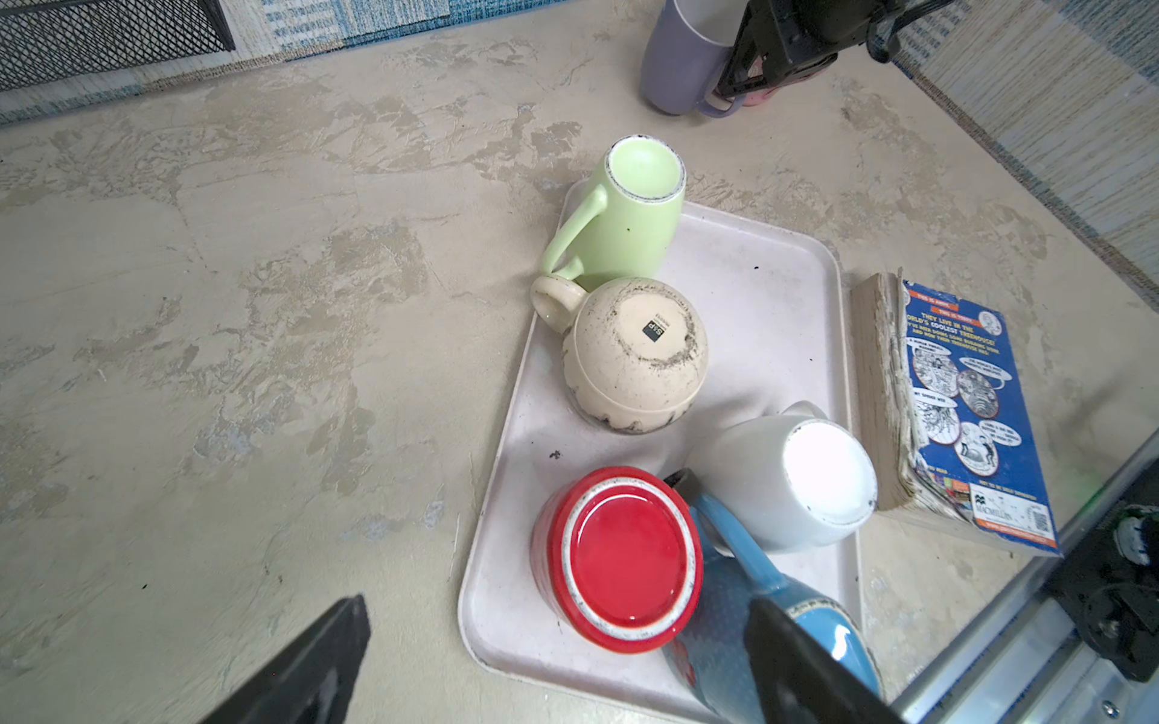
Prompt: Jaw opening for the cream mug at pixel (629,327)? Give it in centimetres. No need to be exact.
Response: 9 centimetres

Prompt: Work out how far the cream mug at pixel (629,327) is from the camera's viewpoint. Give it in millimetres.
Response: 249 millimetres

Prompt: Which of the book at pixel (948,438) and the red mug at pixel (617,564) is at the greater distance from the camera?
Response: the book

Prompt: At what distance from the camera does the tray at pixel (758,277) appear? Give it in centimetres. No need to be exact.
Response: 39 centimetres

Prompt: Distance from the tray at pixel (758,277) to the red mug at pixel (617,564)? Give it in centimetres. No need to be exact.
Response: 29 centimetres

